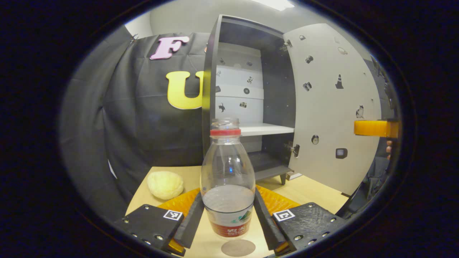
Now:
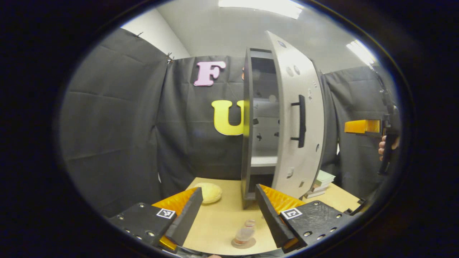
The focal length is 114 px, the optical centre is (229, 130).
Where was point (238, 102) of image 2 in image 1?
[197, 73]
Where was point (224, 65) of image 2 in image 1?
[187, 39]
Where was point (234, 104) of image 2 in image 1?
[192, 75]
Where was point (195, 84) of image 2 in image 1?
[151, 57]
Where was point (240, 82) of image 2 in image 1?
[201, 55]
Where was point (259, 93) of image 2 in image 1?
[222, 60]
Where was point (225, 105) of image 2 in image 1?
[182, 76]
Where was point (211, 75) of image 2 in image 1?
[170, 48]
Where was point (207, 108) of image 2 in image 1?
[161, 80]
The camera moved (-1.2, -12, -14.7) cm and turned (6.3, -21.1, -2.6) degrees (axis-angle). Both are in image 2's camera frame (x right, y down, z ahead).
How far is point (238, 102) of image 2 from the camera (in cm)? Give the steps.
Match in image 1: (197, 73)
Lens distortion: too large to triangulate
Estimated depth ≈ 92.5 cm
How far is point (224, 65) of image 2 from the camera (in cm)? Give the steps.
Match in image 1: (187, 39)
Lens distortion: too large to triangulate
Estimated depth ≈ 100.8 cm
